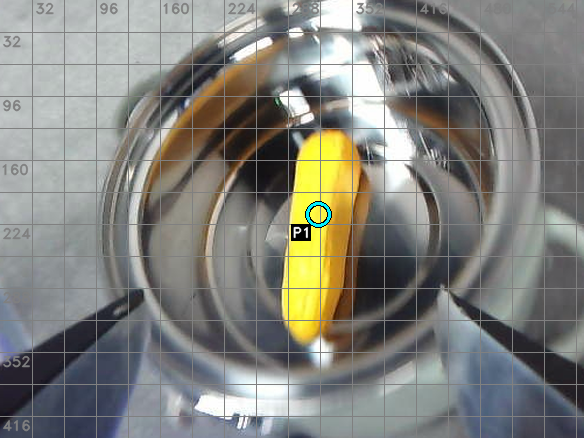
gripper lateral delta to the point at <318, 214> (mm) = right: 16
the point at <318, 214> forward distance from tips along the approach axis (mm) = 177
